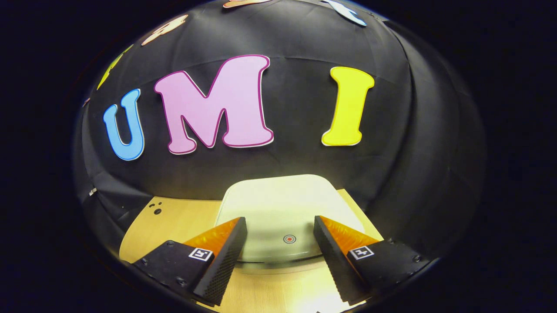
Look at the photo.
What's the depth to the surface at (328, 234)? The surface at (328, 234) sits about 10.3 cm away.
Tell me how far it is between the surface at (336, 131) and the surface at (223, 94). It comes to 35.3 cm.
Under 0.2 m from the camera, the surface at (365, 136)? no
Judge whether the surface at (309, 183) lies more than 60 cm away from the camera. no
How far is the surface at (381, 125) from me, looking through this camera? I'd say 40.5 cm.
